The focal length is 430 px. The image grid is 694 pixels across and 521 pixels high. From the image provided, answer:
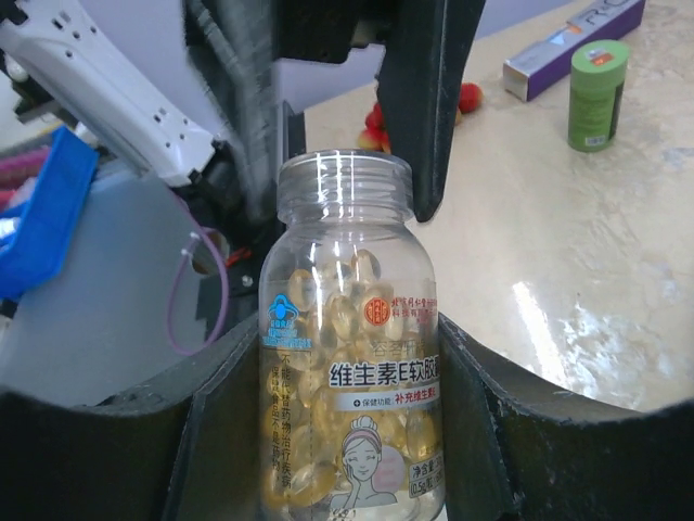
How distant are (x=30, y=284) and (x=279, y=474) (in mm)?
825

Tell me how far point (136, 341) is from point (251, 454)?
1.784ft

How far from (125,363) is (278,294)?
1.817 ft

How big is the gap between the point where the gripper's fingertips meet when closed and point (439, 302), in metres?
0.318

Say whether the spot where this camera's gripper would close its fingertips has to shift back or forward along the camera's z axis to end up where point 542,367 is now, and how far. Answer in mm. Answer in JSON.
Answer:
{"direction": "forward", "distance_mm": 233}

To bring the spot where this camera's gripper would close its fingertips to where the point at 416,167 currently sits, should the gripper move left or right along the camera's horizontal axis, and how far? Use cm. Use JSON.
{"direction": "right", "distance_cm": 1.9}

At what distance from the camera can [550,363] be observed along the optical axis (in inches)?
15.03

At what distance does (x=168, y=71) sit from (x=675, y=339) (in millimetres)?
771

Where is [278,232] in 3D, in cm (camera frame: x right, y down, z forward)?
(-10.6, -4.7, 58.3)

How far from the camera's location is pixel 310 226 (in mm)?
106

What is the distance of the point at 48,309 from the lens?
692mm

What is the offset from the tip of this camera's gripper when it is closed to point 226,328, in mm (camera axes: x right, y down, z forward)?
(-159, 58, 380)

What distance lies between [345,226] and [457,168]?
473 millimetres

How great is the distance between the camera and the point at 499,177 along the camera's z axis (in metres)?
0.512

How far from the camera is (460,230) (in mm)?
493

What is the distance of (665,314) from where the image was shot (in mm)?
369

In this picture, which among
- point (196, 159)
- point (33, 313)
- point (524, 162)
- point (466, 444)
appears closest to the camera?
point (466, 444)

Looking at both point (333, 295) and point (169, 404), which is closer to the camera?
point (169, 404)

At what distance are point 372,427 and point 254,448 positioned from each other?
1.43 inches

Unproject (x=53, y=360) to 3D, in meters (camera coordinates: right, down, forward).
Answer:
(-0.443, 0.137, 0.618)

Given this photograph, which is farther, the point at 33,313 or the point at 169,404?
the point at 33,313

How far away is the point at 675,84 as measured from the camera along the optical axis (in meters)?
0.494

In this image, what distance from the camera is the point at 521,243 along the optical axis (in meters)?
0.456

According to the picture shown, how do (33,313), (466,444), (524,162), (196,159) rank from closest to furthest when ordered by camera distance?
(466,444) < (196,159) < (524,162) < (33,313)

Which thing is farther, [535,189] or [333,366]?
[535,189]

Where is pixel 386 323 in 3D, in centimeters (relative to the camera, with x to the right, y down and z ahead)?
(0.7, 1.3, 9.9)

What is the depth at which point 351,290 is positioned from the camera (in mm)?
99
